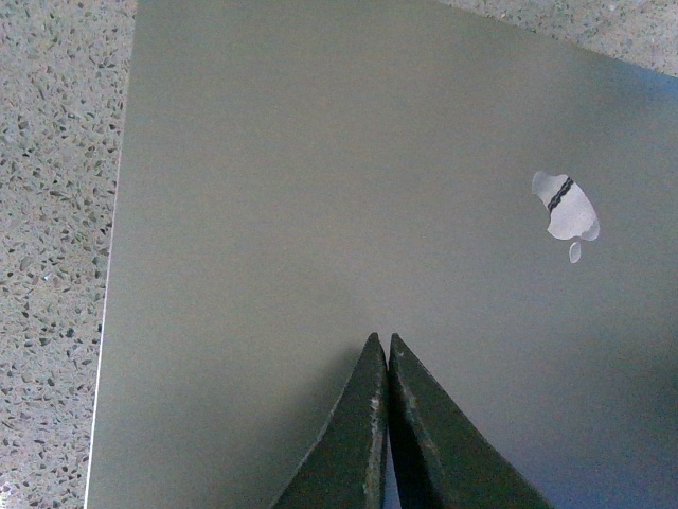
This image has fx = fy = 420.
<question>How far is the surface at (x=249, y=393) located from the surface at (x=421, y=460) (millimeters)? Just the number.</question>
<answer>51</answer>
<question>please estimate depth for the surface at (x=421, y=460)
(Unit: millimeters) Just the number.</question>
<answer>66</answer>
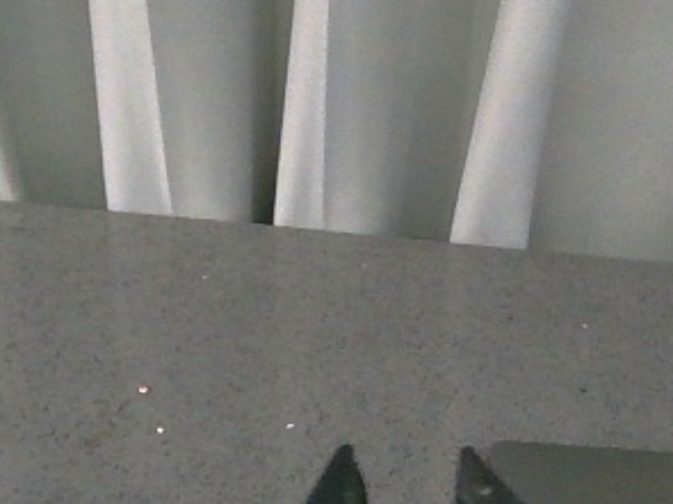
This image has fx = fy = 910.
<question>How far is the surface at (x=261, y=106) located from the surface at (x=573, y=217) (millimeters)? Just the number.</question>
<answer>247</answer>
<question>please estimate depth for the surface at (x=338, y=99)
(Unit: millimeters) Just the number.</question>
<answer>608</answer>
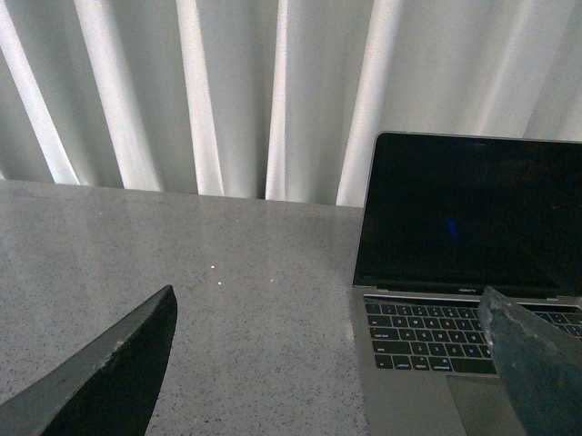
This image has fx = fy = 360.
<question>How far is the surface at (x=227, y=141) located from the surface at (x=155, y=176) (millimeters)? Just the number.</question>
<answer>171</answer>
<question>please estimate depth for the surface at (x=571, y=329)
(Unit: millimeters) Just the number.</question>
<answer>435</answer>
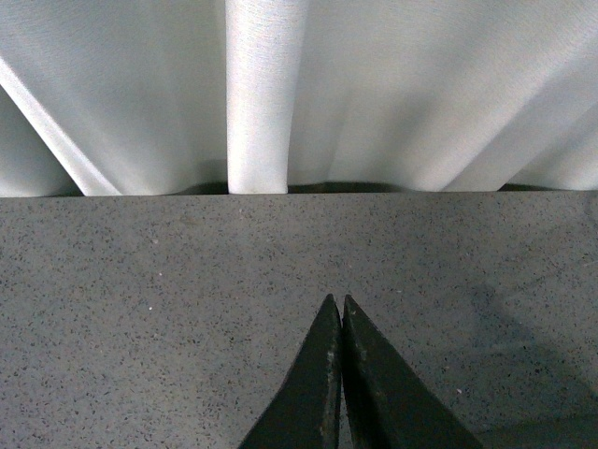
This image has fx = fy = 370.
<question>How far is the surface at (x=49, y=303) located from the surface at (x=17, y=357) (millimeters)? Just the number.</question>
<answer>42</answer>
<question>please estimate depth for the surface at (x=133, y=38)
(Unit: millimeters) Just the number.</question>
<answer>212</answer>
